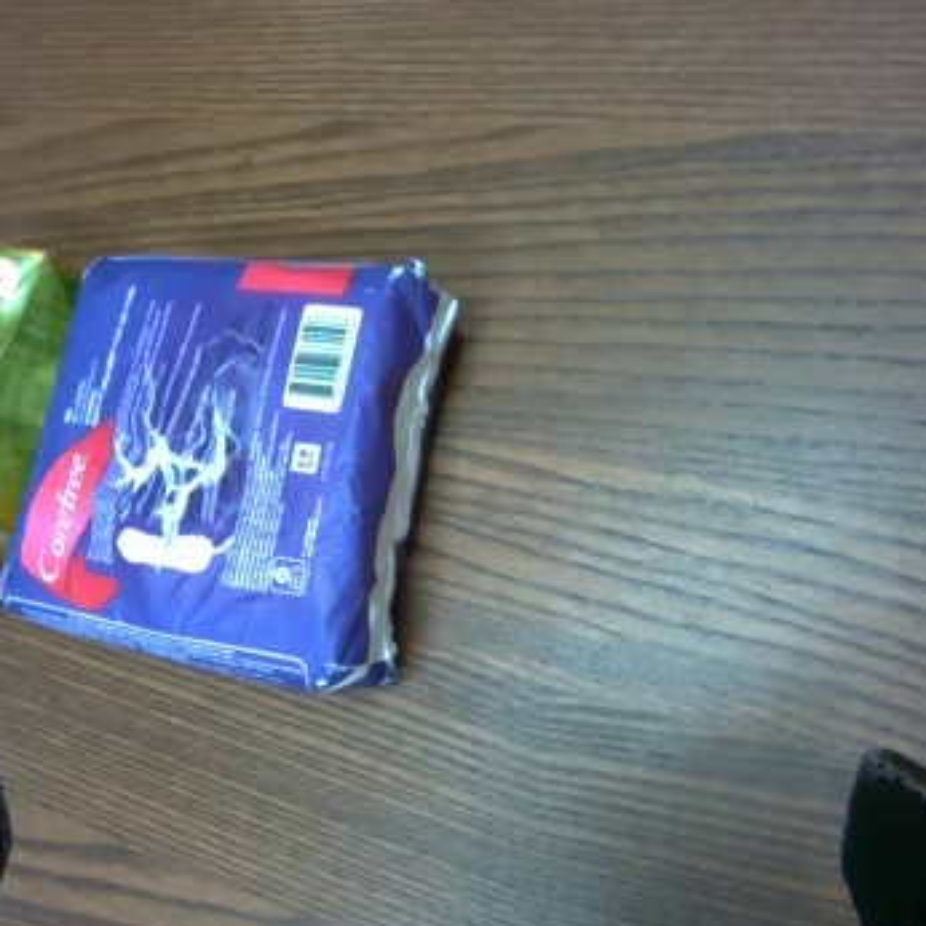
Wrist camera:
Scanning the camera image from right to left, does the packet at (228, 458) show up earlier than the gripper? no
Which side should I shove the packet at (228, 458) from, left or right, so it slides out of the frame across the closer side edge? right
